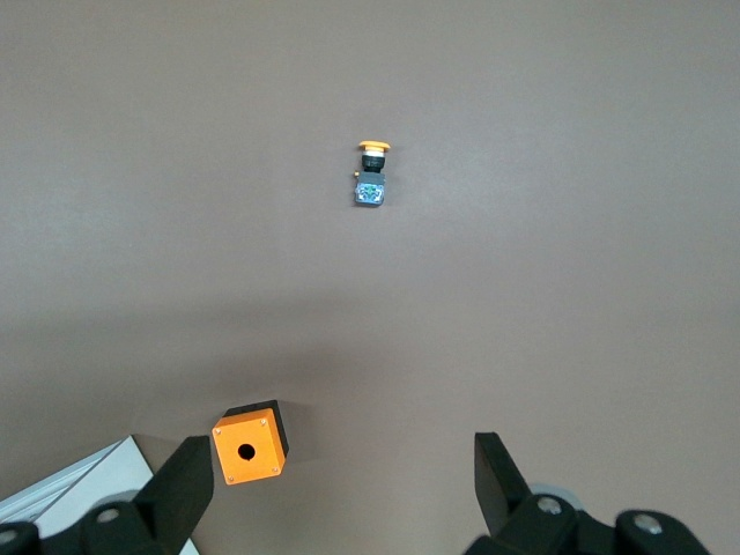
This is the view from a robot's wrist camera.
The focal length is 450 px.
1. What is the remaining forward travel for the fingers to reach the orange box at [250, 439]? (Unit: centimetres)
37.9
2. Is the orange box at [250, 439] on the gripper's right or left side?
left
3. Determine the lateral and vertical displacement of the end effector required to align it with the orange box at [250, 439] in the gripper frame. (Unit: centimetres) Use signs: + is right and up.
[-14.0, -18.7]
